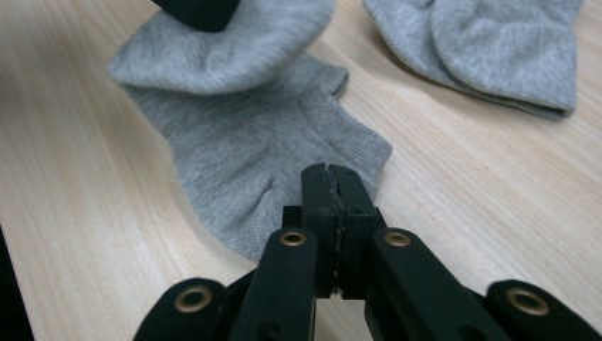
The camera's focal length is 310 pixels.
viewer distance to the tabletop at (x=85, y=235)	117 millimeters.
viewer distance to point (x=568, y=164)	118 millimeters.
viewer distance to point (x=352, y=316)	99 millimeters.
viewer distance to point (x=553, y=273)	102 millimeters.
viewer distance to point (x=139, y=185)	125 millimeters.
